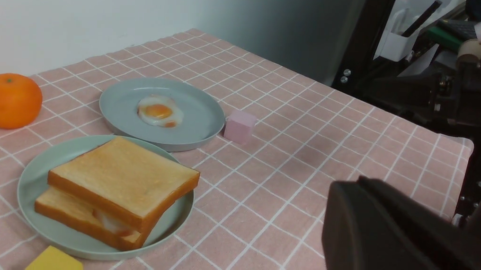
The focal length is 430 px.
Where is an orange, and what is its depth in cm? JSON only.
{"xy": [10, 95], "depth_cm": 52.7}
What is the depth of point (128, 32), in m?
0.817
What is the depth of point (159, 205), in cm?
41.4
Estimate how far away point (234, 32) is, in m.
1.138
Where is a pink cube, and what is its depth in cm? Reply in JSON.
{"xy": [241, 121], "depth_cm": 61.7}
